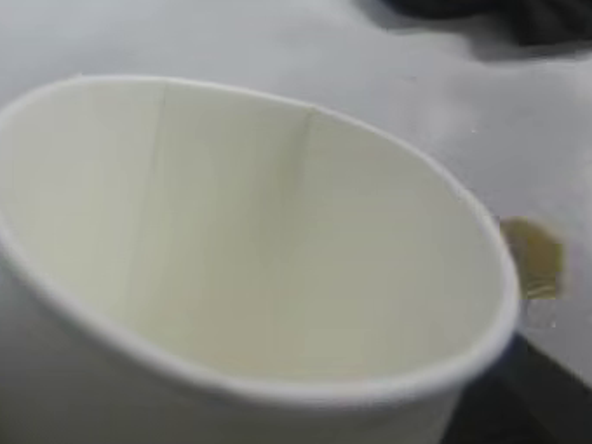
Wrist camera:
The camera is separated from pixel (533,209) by 345mm.
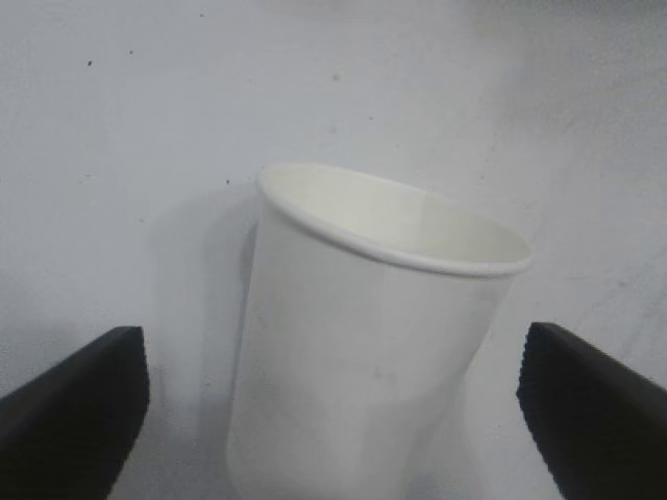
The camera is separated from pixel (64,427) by 89mm.
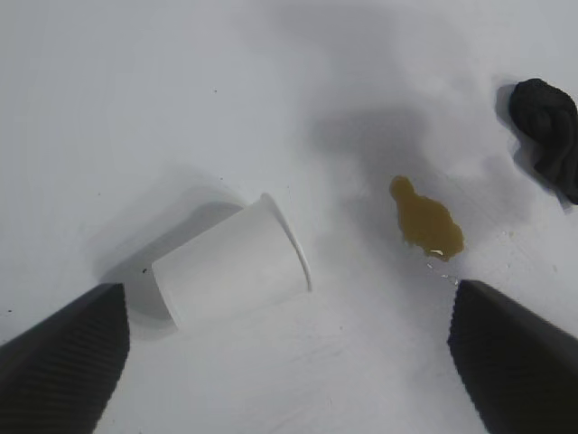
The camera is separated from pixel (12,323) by 269mm.
